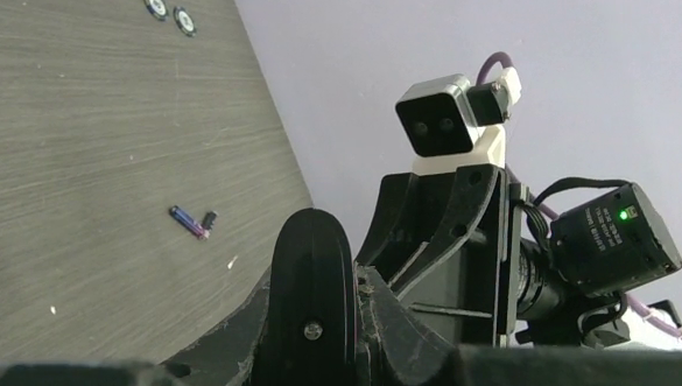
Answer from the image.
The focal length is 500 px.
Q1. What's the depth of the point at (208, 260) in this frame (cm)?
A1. About 53.4cm

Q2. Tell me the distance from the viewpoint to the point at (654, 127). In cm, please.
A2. About 71.6cm

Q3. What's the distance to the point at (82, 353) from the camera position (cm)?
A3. About 36.3cm

